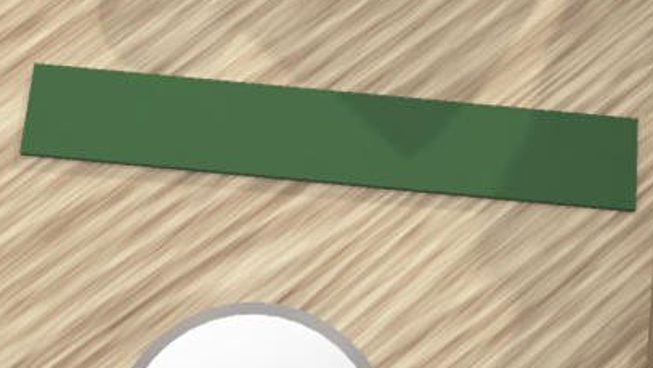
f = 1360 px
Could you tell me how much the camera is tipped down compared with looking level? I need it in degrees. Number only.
76
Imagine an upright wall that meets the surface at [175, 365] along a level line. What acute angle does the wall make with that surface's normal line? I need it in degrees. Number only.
0
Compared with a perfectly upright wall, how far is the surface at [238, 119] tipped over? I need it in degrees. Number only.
90
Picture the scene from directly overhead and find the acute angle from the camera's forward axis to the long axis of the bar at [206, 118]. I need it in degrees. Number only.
89
